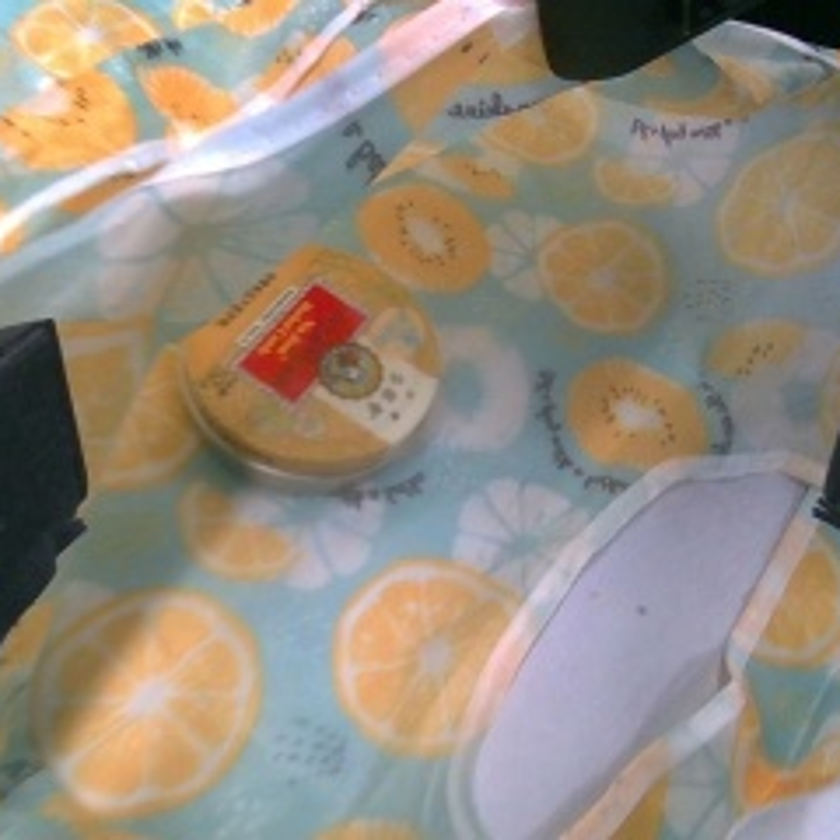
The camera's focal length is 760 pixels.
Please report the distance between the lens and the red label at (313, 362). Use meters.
~0.203 m
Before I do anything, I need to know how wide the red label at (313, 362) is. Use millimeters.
~16 mm
